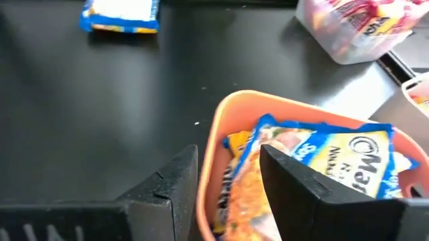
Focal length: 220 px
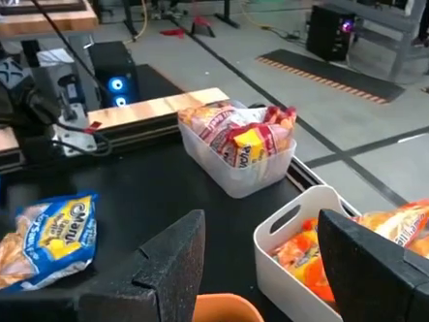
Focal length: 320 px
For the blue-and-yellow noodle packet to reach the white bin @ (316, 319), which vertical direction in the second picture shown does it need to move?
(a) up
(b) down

(b) down

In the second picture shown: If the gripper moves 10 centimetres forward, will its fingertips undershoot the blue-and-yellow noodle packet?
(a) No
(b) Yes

(b) Yes

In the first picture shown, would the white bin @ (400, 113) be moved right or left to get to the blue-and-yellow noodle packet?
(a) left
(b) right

(a) left

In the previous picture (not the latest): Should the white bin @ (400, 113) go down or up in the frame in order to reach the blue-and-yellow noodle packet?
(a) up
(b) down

(a) up

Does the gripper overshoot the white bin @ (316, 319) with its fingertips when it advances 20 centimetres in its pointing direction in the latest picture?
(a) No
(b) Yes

(b) Yes

